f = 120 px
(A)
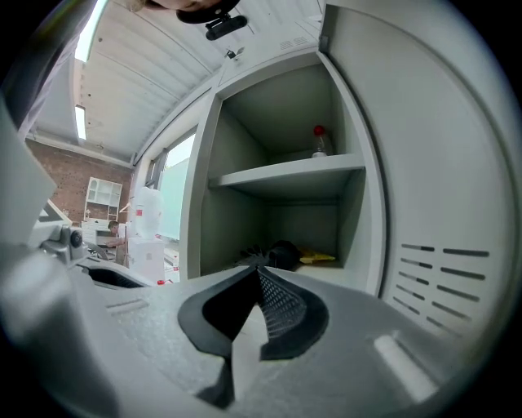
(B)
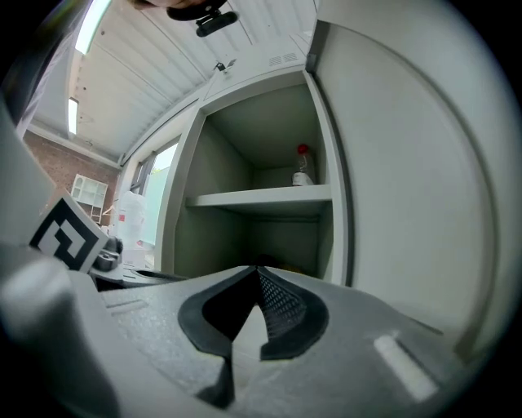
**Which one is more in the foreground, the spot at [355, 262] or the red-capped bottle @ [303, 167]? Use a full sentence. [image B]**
Between the spot at [355, 262] and the red-capped bottle @ [303, 167], the lens is nearest to the spot at [355, 262].

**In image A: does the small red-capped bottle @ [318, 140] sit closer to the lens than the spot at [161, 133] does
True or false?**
True

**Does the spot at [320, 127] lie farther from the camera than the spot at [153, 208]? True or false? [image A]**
False

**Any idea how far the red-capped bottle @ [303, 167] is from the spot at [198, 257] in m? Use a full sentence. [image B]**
distance from the red-capped bottle @ [303, 167] to the spot at [198, 257] is roughly 0.392 m

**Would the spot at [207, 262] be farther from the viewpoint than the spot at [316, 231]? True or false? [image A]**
False

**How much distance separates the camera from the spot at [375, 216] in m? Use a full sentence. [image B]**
The photo places the spot at [375, 216] at a depth of 0.068 m.

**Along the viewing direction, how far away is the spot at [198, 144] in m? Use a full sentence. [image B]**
The photo places the spot at [198, 144] at a depth of 0.269 m.

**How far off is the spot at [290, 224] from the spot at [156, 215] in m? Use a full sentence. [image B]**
The spot at [156, 215] and the spot at [290, 224] are 2.000 m apart.

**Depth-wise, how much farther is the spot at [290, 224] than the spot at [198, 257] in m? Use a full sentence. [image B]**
Measured from the camera, the spot at [290, 224] sits behind the spot at [198, 257] by 0.225 m.

